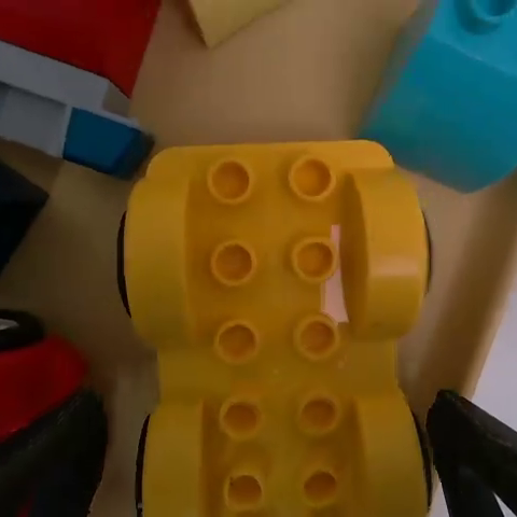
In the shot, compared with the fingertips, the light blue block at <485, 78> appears higher.
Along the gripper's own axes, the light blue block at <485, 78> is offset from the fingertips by 4.1 cm right, 6.9 cm up and 1.5 cm forward.
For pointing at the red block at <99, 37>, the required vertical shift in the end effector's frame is up.
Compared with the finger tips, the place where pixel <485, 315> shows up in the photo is higher.
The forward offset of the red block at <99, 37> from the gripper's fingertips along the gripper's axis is 2.5 cm.
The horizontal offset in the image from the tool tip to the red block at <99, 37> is 3.3 cm left.
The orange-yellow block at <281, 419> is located 1.4 cm from the end effector's fingertips.
